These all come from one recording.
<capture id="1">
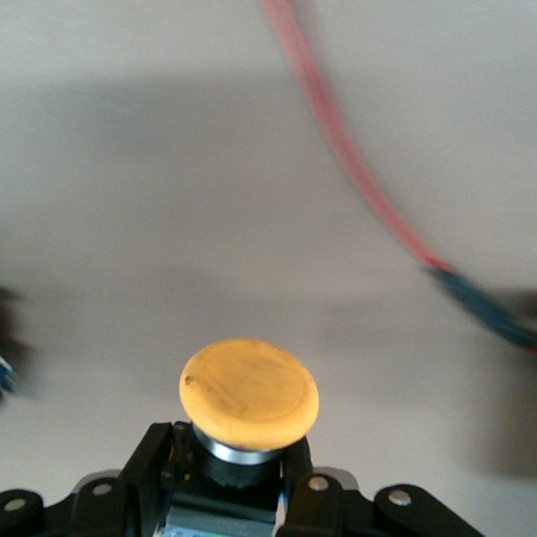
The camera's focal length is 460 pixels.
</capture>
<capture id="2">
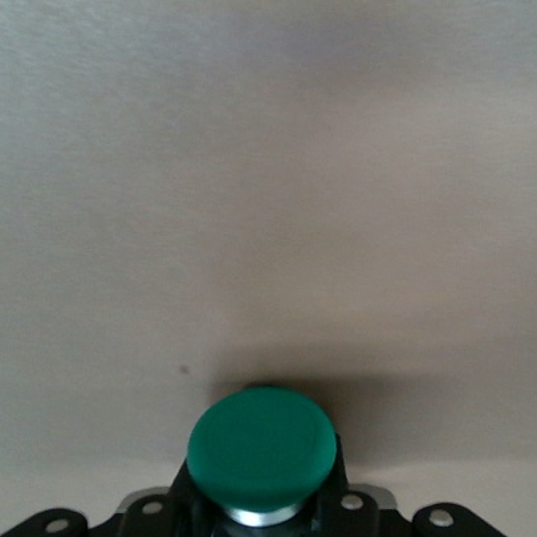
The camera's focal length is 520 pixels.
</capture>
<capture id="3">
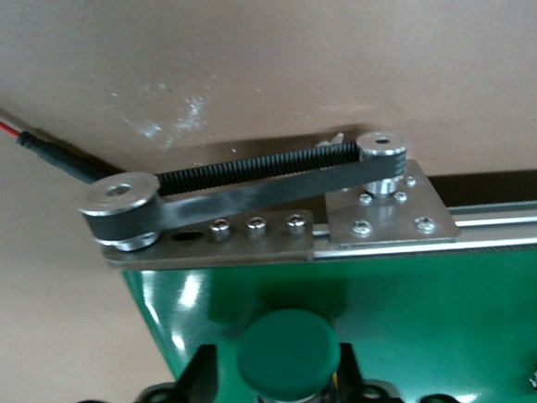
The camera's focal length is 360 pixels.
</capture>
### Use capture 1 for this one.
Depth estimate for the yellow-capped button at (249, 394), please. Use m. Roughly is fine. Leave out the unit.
0.12

